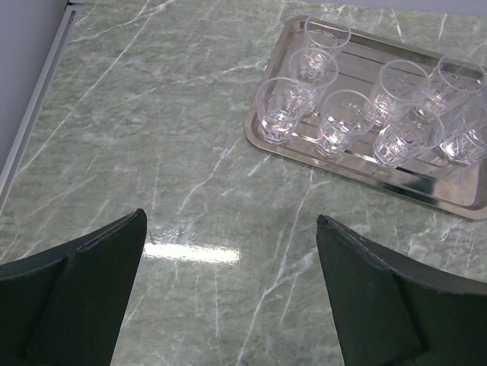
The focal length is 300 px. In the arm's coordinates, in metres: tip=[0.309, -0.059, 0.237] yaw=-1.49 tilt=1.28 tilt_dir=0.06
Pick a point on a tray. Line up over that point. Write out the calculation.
Tray: pixel (444, 184)
Going straight down, the gripper lands at: (229, 272)
Gap right in the image ≈ 0.287 m
Gap up in the image ≈ 0.116 m
Image right, in the arm's axes = (cos(yaw), sin(yaw)) = (cos(-1.49), sin(-1.49)) = (0.081, -0.997)
Image up, in the arm's axes = (-sin(yaw), cos(yaw)) = (0.997, 0.081)
Move = gap right · image right + gap up · image up = 0.287 · (0.081, -0.997) + 0.116 · (0.997, 0.081) = (0.139, -0.277) m
Target = tip + move = (0.309, -0.059) + (0.139, -0.277) = (0.448, -0.336) m
Length of the move = √(0.139² + (-0.277)²) = 0.310 m
Lined up already (within 0.02 m)? 0.310 ≥ 0.02, so no
